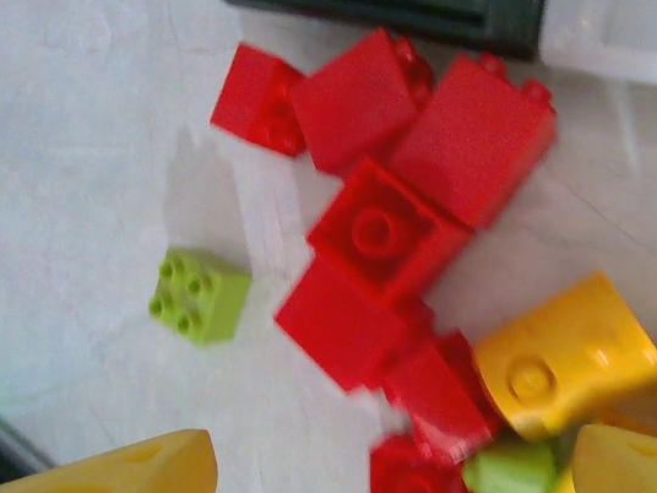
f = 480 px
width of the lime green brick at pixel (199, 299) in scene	4 cm
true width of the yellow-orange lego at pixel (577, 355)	4 cm
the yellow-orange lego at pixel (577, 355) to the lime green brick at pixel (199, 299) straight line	14 cm
